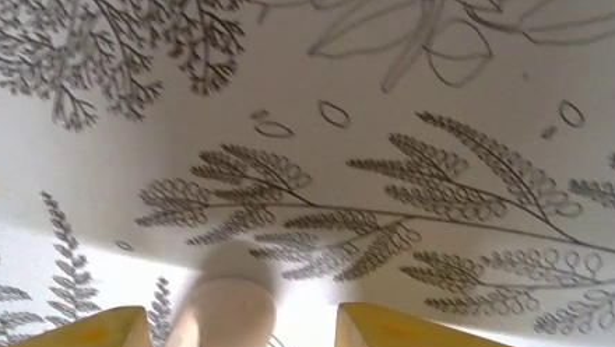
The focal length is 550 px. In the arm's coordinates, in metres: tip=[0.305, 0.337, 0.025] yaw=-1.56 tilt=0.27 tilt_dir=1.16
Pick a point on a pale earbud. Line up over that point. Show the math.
Pale earbud: pixel (221, 323)
Where the gripper would land: (253, 300)
Gap right in the picture: about -0.006 m
Gap up in the picture: about -0.004 m
Picture right, in the arm's axes = (cos(yaw), sin(yaw)) = (cos(-1.56), sin(-1.56)) = (0.011, -1.000)
Picture up, in the arm's axes = (-sin(yaw), cos(yaw)) = (1.000, 0.011)
Move = gap right * picture right + gap up * picture up = -0.006 * (0.011, -1.000) + (-0.004) * (1.000, 0.011) = (-0.004, 0.006) m
New position = tip + move = (0.305, 0.337) + (-0.004, 0.006) = (0.301, 0.343) m
Length of the move = sqrt((-0.004)^2 + 0.006^2) = 0.007 m
Lined up before the move (within 0.02 m)? 0.007 < 0.02, so yes
